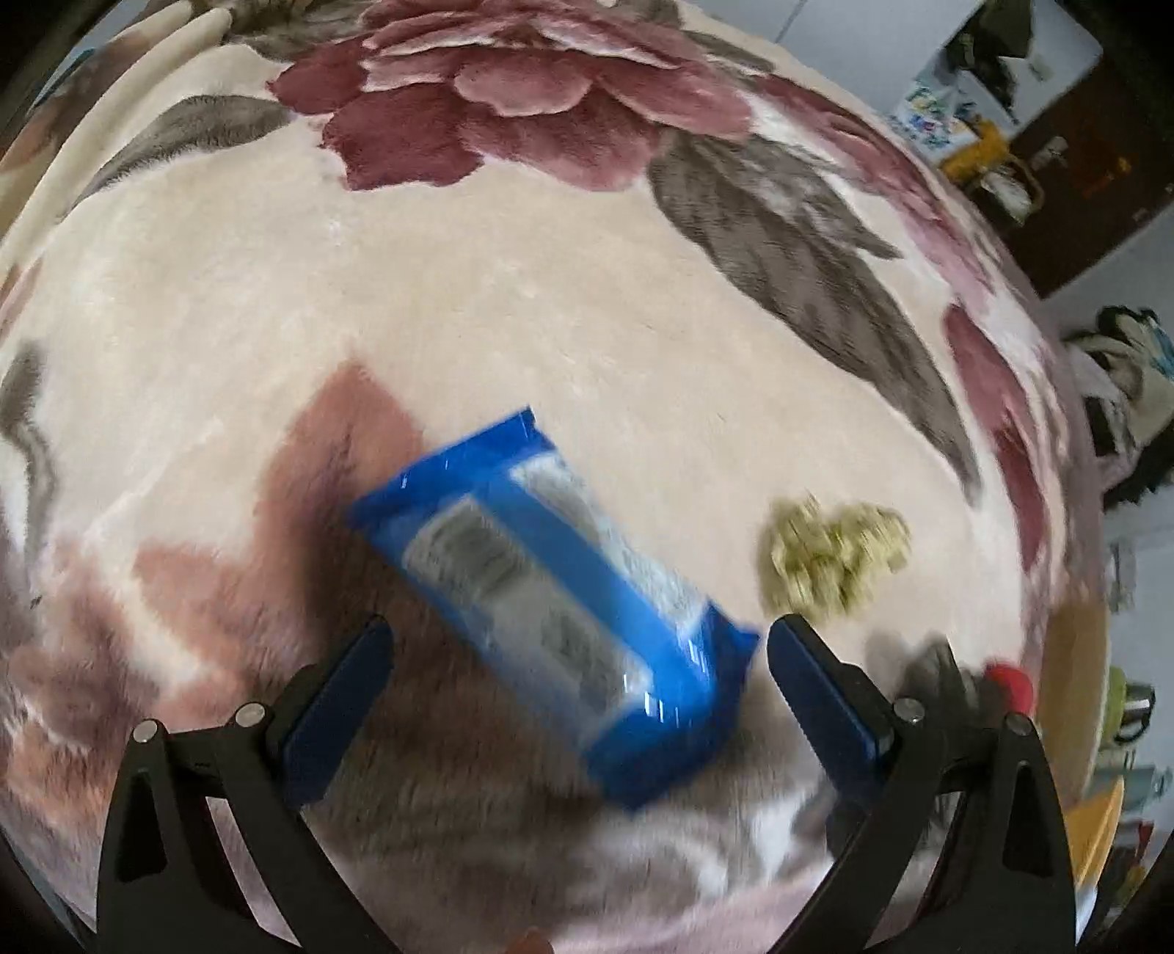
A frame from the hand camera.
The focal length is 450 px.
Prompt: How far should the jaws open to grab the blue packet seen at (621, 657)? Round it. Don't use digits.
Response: five centimetres

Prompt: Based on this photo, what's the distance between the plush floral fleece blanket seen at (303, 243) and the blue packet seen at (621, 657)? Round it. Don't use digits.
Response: twenty-two centimetres

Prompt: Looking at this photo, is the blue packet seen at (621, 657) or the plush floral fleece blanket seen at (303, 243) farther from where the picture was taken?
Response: the plush floral fleece blanket

